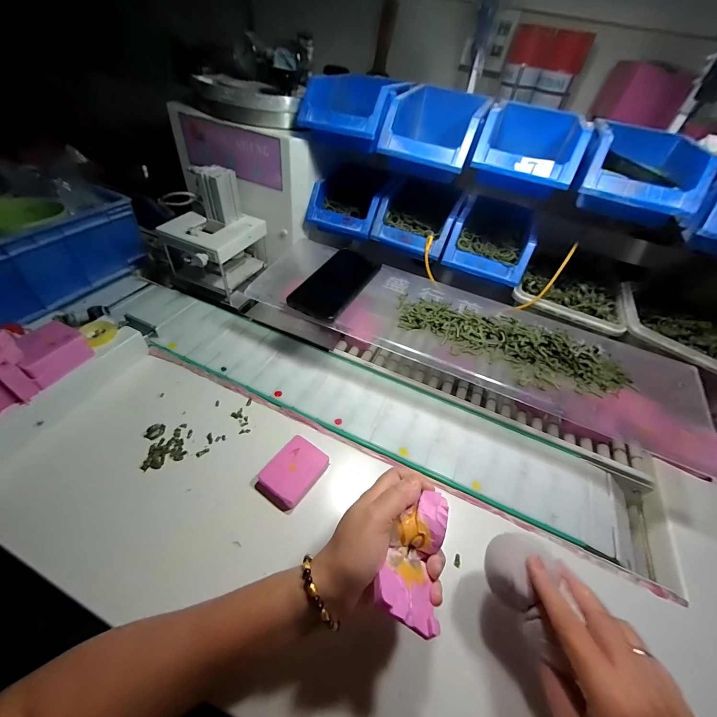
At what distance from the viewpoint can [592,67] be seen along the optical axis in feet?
1.97

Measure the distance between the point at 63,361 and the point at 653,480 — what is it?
30.37 inches

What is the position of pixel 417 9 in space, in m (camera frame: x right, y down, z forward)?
(0.120, -0.708, 0.652)

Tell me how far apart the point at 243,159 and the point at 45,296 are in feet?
1.27

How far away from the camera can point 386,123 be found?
437mm

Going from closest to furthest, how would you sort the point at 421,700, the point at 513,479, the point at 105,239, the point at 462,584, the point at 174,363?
1. the point at 421,700
2. the point at 462,584
3. the point at 513,479
4. the point at 174,363
5. the point at 105,239

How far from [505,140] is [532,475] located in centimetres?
50.0

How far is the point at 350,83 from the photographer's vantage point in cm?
51.0

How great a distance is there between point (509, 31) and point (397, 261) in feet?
1.46

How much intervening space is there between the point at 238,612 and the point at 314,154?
68.5cm

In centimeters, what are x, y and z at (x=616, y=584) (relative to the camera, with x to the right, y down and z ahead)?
(28.3, 24.7, 35.2)

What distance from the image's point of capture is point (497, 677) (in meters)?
0.28

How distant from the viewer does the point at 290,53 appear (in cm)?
49.8

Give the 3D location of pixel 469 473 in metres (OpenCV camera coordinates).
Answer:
(0.140, 0.145, 0.405)

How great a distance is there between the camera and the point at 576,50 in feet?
1.82

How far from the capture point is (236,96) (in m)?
0.47

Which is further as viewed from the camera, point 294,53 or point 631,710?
point 294,53

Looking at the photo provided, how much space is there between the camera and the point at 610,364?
418mm

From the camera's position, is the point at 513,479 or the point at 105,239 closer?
the point at 513,479

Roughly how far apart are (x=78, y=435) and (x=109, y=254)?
1.071 feet

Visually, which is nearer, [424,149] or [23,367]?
[23,367]

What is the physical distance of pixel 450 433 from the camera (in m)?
0.44

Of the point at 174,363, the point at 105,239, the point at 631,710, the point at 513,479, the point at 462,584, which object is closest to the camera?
the point at 631,710
